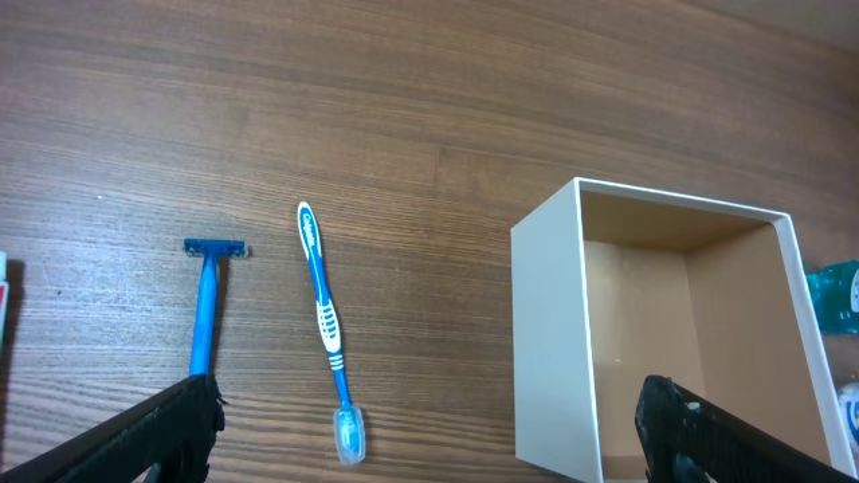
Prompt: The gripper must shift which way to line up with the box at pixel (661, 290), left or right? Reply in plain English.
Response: The side of the gripper that the box at pixel (661, 290) is on is the right.

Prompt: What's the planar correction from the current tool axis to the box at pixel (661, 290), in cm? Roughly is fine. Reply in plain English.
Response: The alignment correction needed for the box at pixel (661, 290) in the end effector's frame is 21cm right and 14cm down.

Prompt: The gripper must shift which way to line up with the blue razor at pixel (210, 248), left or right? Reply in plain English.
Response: The side of the gripper that the blue razor at pixel (210, 248) is on is the left.

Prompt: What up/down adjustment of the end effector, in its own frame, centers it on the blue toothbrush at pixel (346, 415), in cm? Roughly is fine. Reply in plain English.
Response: The gripper's vertical error to the blue toothbrush at pixel (346, 415), expressed in its own frame, is 16cm down.

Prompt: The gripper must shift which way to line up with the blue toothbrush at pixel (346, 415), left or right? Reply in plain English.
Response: The side of the gripper that the blue toothbrush at pixel (346, 415) is on is the left.

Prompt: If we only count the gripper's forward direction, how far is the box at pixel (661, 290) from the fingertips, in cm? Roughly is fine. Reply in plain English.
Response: Projected onto the approach axis, the distance from the fingertips to the box at pixel (661, 290) comes to 27cm.

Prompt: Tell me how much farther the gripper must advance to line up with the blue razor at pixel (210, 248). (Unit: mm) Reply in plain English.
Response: Along where the gripper points, the separation between its tips and the blue razor at pixel (210, 248) is 199mm.

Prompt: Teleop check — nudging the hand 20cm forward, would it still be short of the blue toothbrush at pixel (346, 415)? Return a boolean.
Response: False

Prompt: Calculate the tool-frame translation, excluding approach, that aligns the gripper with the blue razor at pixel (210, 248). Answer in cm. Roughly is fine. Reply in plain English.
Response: To center the blue razor at pixel (210, 248) on the tool axis, the gripper moves 15cm left and 6cm down.

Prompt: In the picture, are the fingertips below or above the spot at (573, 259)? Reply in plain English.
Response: In the picture, the fingertips are below the spot at (573, 259).

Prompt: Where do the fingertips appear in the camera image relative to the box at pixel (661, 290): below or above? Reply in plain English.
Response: The fingertips appear below the box at pixel (661, 290) in the camera image.

